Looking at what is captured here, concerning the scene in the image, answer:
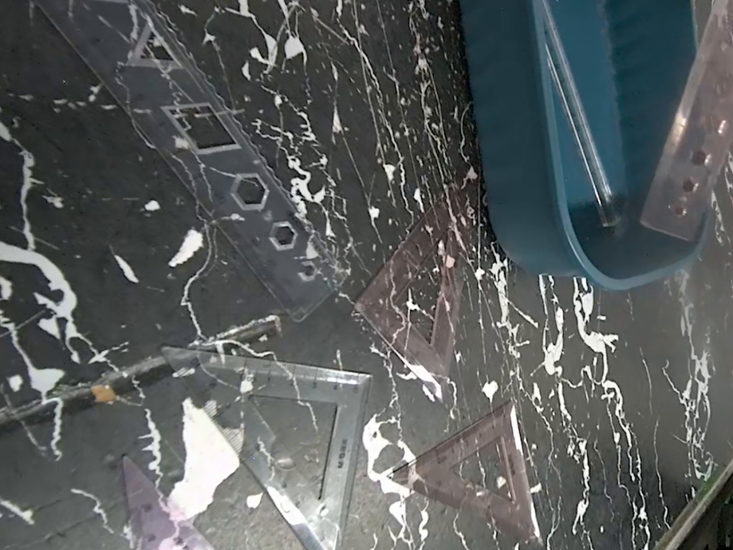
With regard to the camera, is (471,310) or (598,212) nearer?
(471,310)

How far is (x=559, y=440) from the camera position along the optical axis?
32.2 cm

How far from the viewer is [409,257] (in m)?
0.27

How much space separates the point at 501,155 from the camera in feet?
0.89

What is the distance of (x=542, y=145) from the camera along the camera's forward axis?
23.8cm

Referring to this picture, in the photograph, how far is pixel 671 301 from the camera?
0.40m

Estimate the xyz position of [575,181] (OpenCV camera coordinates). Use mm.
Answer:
(138, -58, 331)

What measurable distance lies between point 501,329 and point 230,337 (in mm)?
146

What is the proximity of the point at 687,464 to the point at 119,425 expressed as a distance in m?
0.42

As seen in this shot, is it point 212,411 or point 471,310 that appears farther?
point 471,310

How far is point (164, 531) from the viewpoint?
213 mm

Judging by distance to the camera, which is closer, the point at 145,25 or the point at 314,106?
the point at 145,25

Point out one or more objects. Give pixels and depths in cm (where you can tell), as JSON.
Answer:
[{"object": "long clear stencil ruler", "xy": [120, 16]}, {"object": "clear set square", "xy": [348, 455]}, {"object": "pink-tinted straight ruler", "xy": [710, 114]}, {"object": "pink-tinted set square", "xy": [385, 306], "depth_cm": 26.1}]

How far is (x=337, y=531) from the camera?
246 mm

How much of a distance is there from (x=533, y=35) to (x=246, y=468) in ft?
0.69

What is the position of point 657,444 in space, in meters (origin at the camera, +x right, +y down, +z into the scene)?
(0.231, 0.127, 0.381)

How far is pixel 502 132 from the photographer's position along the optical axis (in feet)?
0.87

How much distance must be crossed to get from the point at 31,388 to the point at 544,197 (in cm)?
20.1
